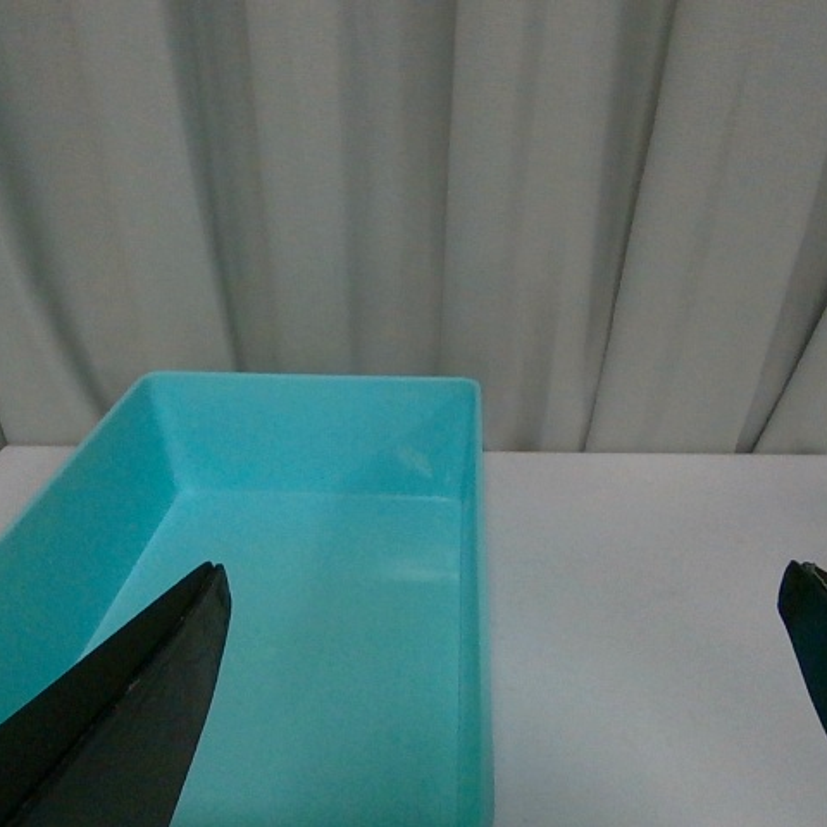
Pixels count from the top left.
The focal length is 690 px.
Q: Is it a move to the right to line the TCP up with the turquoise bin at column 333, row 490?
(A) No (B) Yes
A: A
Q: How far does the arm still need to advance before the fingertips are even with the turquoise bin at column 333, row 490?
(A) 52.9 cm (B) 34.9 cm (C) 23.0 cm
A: B
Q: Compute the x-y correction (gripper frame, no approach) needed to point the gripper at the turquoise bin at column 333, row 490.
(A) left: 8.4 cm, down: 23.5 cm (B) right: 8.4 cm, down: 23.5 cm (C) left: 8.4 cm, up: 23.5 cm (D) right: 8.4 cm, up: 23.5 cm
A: A
